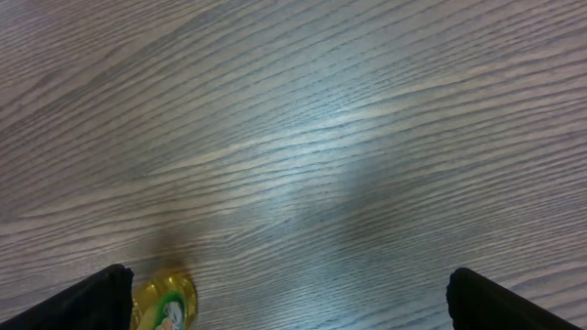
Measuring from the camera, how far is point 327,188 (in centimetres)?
26.1

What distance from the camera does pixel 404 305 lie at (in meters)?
0.25

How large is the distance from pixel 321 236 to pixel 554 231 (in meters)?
0.18

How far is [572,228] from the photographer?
0.23 meters

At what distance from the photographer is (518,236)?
9.44 inches

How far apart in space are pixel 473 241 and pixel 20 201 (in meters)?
0.41

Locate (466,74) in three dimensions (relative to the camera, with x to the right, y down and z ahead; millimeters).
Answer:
(135, -70, 244)

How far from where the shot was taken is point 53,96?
0.30 metres

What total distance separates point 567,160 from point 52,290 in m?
0.46

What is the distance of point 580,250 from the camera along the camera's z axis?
233 mm

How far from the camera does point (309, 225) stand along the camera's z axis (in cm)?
26.4

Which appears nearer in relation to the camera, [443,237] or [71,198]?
[443,237]

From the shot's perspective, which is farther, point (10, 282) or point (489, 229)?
point (10, 282)

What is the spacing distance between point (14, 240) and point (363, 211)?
333mm

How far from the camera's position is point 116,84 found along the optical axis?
28.9cm

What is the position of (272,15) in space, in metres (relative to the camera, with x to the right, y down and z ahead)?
(-0.017, -0.126, 0.266)

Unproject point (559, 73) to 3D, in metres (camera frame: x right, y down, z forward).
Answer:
(0.200, -0.069, 0.234)

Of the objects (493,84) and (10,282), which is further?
(10,282)

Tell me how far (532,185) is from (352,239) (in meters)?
0.14

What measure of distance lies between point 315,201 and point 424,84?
0.418 ft

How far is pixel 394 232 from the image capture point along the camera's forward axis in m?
0.25
